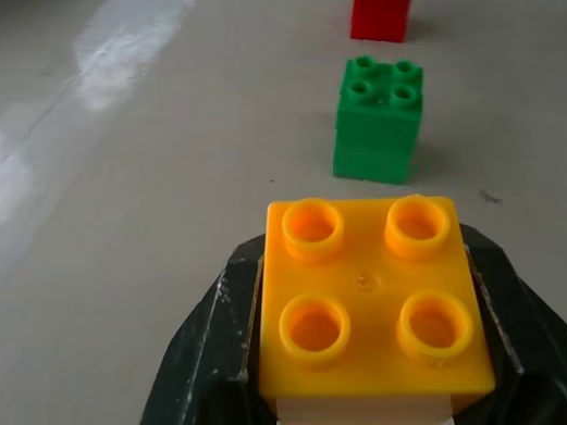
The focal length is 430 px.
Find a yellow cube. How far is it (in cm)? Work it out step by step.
Location: (372, 308)
Opposite edges: (263, 316), (478, 310)
Apparent span = sqrt((478 - 263)^2 + (316 - 310)^2) = 215 px
Real span ≈ 3.4 cm
Distance from the camera = focal length * real span / apparent span = 430 * 3.4 / 215 = 6.8 cm
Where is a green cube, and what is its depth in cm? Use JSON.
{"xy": [379, 120], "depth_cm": 15.9}
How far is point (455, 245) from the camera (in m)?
0.07
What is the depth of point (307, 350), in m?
0.07
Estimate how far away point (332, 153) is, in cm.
19.0
